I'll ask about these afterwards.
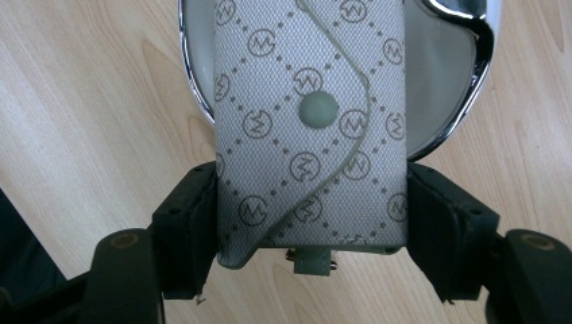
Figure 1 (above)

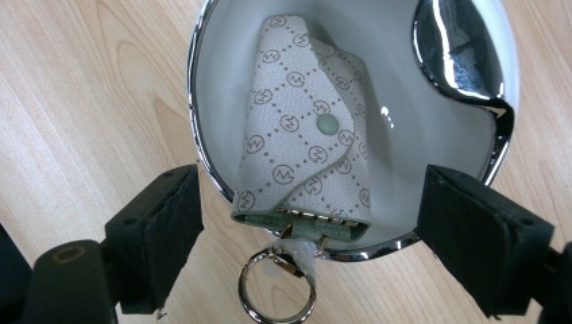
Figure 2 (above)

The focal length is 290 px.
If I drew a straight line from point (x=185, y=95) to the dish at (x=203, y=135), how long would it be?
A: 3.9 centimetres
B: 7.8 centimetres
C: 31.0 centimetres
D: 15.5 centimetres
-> B: 7.8 centimetres
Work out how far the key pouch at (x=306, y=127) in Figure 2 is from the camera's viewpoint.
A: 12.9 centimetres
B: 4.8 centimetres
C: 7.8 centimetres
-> A: 12.9 centimetres
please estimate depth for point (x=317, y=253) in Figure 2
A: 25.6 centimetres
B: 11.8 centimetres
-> B: 11.8 centimetres
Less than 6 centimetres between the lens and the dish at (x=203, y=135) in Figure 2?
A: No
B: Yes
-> A: No
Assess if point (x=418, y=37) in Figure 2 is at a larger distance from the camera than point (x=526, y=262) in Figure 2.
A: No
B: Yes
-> B: Yes
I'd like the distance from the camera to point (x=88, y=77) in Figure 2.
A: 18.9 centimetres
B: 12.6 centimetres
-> A: 18.9 centimetres
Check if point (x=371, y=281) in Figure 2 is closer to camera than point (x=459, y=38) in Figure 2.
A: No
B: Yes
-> A: No
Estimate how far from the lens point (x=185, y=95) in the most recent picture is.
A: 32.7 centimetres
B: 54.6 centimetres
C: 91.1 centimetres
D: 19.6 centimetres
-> D: 19.6 centimetres
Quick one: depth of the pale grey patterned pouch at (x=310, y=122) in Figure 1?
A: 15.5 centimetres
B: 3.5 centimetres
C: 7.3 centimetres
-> C: 7.3 centimetres
